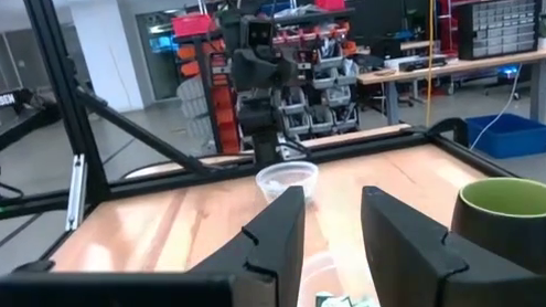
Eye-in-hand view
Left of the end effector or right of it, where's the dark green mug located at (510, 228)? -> right
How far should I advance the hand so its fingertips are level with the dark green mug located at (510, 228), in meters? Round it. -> 0.15 meters
